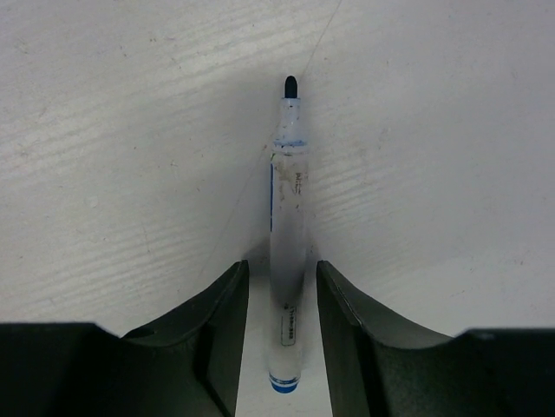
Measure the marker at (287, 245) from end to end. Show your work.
Physical span ≈ 13.8 cm
Endpoints: (286, 392), (290, 76)
Span in pixels = √((290 − 286)² + (392 − 76)²) = 316 px
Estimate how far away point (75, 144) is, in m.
0.128
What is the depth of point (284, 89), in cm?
12.9
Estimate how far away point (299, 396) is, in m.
0.177
